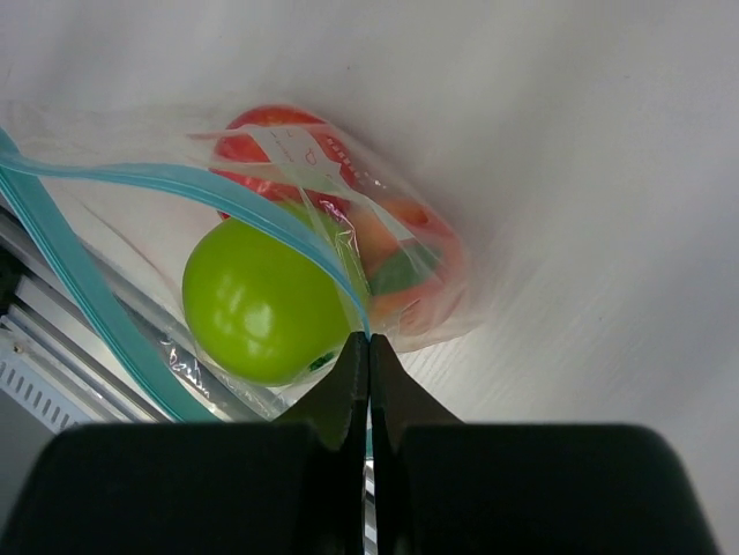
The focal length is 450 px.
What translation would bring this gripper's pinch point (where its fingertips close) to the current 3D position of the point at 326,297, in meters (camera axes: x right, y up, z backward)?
(-0.018, 0.013, -0.038)

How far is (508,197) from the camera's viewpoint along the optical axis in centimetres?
27.0

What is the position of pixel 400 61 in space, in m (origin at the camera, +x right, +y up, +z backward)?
(0.016, 0.134, -0.273)

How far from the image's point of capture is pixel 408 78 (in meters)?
0.274

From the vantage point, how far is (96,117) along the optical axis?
1.095 feet

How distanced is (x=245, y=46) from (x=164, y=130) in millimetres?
83

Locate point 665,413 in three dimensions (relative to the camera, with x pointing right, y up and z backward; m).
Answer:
(0.173, -0.078, -0.265)

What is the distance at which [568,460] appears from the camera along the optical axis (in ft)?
0.106

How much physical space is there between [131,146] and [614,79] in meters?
0.322

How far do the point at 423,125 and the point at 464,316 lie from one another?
121 millimetres

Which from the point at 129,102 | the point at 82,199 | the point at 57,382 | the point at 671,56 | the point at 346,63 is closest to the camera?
the point at 671,56

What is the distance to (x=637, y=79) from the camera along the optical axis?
243 millimetres

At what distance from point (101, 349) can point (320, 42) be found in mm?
294

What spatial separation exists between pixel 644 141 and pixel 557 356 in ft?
0.433

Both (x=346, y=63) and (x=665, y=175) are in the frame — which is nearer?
(x=665, y=175)

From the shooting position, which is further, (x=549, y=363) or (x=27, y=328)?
(x=27, y=328)

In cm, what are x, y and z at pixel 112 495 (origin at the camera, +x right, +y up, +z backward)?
(-1.8, -1.5, -3.1)

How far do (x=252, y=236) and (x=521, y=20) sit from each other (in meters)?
0.199

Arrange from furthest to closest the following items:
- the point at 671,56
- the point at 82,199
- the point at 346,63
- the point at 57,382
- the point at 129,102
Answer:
the point at 57,382 > the point at 82,199 > the point at 129,102 > the point at 346,63 > the point at 671,56

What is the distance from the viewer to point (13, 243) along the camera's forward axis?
1.231 feet

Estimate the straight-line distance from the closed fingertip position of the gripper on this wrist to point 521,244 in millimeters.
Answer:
158

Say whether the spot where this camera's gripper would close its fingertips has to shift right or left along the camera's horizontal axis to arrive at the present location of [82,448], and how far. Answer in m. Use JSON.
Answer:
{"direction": "left", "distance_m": 0.020}

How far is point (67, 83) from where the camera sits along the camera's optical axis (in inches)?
13.24

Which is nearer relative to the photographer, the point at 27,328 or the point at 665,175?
the point at 665,175

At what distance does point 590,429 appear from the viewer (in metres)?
0.034

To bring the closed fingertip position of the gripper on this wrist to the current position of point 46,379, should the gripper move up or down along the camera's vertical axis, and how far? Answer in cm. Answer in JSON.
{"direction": "down", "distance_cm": 6.5}

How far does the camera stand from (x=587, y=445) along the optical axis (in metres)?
0.033
